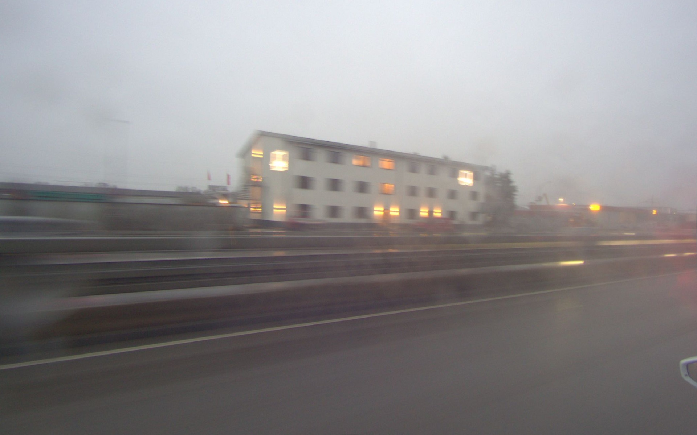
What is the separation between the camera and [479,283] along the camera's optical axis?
26.5 ft

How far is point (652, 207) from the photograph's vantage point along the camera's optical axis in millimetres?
49441

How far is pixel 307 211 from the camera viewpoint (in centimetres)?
3235

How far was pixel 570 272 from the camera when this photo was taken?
399 inches

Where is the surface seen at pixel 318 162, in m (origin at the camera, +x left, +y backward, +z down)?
(3.53, -38.71, -6.02)

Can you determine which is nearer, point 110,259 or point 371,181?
point 110,259

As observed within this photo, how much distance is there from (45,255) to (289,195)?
106ft

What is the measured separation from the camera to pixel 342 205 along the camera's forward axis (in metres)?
40.7

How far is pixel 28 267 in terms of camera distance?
4893 mm

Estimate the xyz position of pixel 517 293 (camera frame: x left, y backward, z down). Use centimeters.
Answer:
(-351, -757, 148)

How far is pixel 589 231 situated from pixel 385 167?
32860 millimetres

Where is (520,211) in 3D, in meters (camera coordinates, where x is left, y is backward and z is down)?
(-33.11, -70.13, -1.54)

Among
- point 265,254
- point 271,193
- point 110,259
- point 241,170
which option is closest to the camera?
point 110,259

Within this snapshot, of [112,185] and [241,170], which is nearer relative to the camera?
[112,185]

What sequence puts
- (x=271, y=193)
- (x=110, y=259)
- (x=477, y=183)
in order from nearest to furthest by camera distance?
(x=110, y=259) < (x=271, y=193) < (x=477, y=183)

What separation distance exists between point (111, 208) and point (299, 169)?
1771cm

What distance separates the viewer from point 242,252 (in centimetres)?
642

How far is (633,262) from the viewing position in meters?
13.2

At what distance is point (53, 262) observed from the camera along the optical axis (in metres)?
5.07

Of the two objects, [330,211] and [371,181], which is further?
[371,181]

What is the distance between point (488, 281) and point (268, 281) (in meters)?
5.10

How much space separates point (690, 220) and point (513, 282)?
4.91m

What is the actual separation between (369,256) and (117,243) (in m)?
4.12
